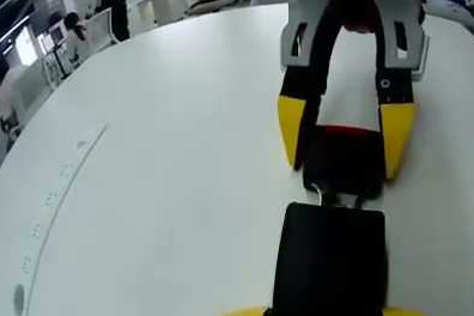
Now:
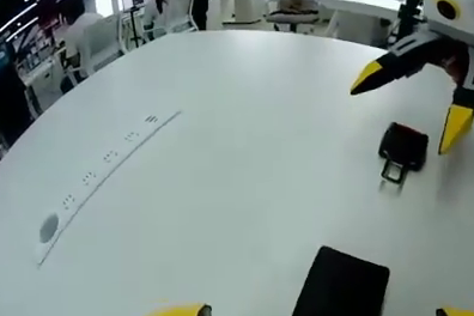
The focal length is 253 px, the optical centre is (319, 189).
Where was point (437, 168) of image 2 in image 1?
hidden
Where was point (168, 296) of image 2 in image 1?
out of view
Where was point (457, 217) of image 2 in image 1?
[438, 149]
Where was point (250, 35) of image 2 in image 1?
[169, 28]
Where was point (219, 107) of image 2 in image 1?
[145, 107]
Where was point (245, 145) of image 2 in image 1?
[178, 136]
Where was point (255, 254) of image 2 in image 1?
[214, 258]
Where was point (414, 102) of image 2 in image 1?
[354, 43]
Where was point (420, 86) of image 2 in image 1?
hidden
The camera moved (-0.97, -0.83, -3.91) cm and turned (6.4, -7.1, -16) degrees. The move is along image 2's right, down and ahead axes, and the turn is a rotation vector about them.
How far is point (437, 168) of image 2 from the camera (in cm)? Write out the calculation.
Same point in image 1: hidden, so can't triangulate
Depth ≈ 26.1 cm
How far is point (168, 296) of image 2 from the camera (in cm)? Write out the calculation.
Same point in image 1: out of view, so can't triangulate
Depth ≈ 15.1 cm
